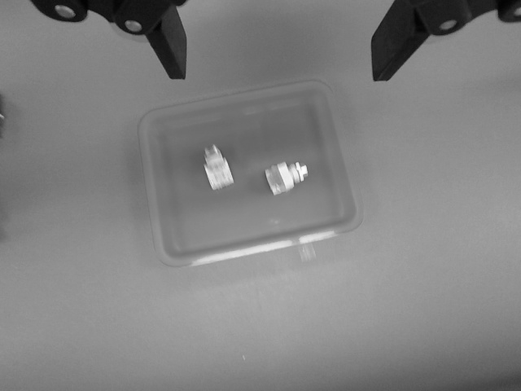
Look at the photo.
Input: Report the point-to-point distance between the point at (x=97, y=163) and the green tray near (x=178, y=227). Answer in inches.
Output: 7.0 inches
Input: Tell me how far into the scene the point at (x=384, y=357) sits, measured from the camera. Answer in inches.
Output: 18.7 inches
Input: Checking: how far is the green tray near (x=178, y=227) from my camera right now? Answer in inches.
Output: 20.1 inches
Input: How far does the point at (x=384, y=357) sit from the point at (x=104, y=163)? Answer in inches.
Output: 21.4 inches
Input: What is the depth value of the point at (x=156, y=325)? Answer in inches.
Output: 18.9 inches
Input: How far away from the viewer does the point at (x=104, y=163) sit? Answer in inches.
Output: 20.9 inches
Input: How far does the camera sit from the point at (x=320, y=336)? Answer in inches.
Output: 18.9 inches
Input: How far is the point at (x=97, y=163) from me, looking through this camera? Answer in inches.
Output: 20.9 inches
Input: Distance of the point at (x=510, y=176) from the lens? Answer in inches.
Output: 21.1 inches
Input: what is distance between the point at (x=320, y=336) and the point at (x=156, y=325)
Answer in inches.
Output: 10.0 inches
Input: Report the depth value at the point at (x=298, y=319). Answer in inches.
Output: 19.1 inches
